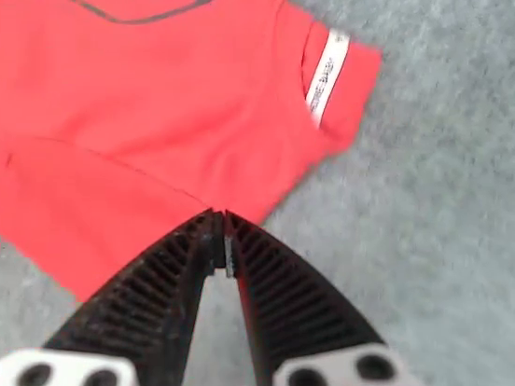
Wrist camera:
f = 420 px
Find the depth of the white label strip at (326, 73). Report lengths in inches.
~9.1 inches
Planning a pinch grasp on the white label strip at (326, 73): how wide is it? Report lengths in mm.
~13 millimeters
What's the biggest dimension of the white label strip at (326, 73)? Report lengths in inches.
~1.8 inches
